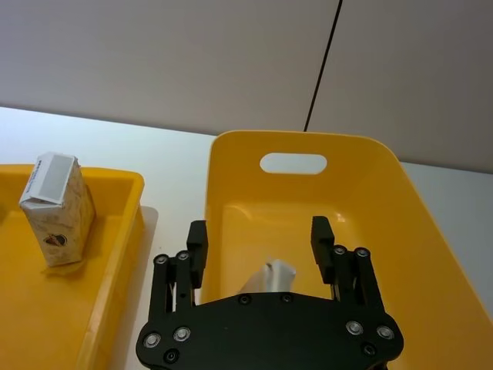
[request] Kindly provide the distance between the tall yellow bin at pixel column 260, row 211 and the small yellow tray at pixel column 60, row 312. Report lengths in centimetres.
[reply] 24.6 cm
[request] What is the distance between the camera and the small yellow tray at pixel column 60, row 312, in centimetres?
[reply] 29.1 cm
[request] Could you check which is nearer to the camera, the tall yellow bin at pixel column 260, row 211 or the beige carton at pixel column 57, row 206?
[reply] the beige carton
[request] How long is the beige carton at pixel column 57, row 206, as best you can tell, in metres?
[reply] 0.113 m
